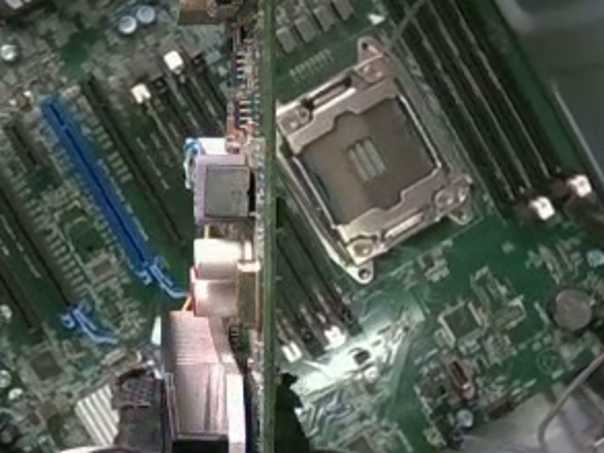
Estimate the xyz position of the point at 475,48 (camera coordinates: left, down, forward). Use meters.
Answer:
(-0.081, -0.086, 0.402)

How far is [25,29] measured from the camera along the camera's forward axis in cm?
36.1

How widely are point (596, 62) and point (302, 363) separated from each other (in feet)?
0.61

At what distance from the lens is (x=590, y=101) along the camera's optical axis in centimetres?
38.5

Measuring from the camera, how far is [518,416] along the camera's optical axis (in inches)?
16.85

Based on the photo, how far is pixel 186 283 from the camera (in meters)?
0.39

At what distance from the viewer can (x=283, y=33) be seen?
14.96 inches

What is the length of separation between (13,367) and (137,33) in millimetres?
169

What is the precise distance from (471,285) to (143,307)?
0.16m

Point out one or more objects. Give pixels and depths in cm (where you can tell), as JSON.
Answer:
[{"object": "motherboard", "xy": [471, 324], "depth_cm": 41.6}, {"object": "CPU socket", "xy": [367, 149], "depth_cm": 39.7}, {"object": "gpu", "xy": [256, 180]}]

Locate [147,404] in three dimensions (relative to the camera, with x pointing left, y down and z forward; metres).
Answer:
(0.025, 0.029, 0.133)

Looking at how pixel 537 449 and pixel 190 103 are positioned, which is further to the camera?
pixel 537 449

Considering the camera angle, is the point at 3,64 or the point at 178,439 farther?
the point at 3,64

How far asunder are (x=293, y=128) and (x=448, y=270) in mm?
102

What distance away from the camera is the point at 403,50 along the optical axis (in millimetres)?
397

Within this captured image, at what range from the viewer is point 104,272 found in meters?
0.38

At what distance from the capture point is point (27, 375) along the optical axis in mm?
376

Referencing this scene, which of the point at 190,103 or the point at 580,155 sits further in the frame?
the point at 580,155
